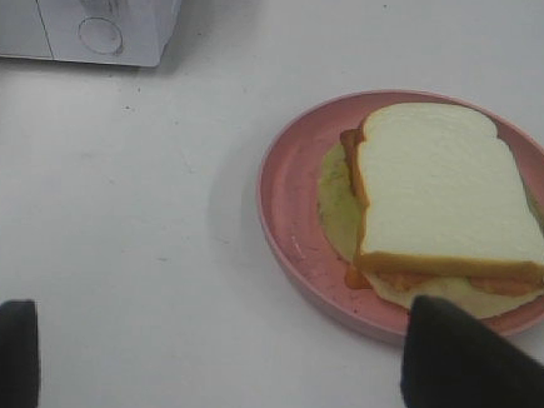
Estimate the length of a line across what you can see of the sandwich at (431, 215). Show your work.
Real size ≈ 12.1 cm
Endpoints: (340, 255), (521, 176)
Apparent size = sqrt((521 - 340)^2 + (255 - 176)^2) = 197 px
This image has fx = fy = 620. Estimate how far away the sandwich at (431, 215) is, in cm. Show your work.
Depth = focal length * real size / apparent size = 620 * 12.1 / 197 = 38.1 cm
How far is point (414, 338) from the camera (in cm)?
11.5
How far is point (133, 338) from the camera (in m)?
0.387
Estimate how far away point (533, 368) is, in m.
0.091
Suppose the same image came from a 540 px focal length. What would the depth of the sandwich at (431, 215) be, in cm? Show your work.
Depth = focal length * real size / apparent size = 540 * 12.1 / 197 = 33.2 cm
